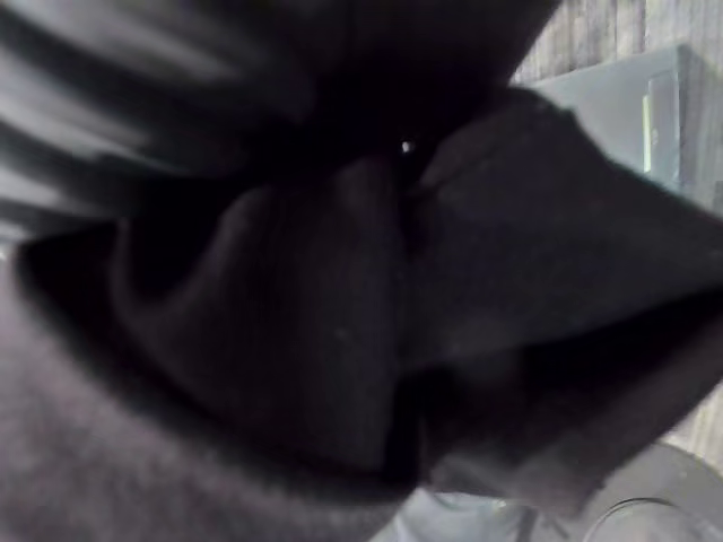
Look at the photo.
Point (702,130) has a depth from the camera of 18.9 inches.
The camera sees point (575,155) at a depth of 2.1 inches.
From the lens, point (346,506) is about 2.0 inches away.
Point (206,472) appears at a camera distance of 2.1 inches.
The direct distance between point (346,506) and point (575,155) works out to 2.6 inches.
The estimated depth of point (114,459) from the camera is 2.3 inches.
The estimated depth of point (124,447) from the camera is 2.3 inches.
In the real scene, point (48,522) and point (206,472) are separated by 1.4 inches, point to point.
